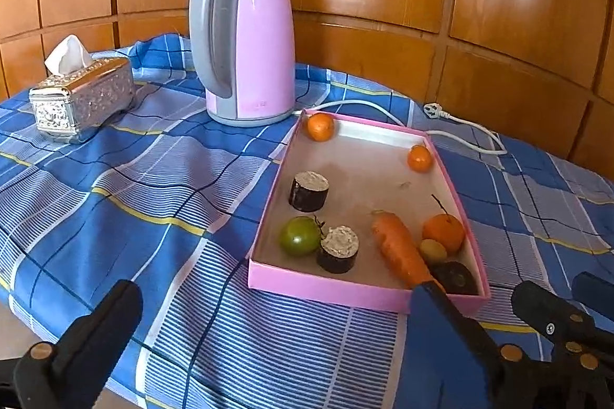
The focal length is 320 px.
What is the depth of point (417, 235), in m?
0.290
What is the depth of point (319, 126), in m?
0.416
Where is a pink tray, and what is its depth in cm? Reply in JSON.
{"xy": [366, 170], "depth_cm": 38.2}
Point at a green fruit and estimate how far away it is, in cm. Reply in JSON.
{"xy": [299, 237], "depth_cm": 24.5}
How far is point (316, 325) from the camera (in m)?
0.208
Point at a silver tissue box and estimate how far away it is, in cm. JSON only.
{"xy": [73, 104], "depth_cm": 40.4}
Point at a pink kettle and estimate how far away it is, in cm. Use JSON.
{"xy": [239, 5], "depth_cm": 37.3}
